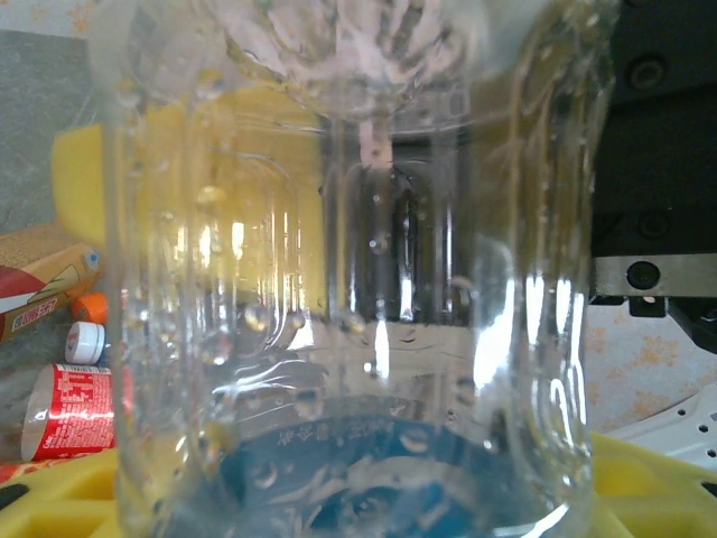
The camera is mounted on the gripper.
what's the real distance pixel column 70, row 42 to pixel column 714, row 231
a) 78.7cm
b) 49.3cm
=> a) 78.7cm
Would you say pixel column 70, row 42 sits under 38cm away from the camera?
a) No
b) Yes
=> a) No
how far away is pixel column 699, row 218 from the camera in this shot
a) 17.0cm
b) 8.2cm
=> b) 8.2cm
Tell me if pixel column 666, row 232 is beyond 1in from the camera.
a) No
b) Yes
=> b) Yes
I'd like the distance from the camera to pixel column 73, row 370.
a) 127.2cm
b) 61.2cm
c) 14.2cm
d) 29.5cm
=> d) 29.5cm
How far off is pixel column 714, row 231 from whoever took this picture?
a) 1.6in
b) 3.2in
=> b) 3.2in
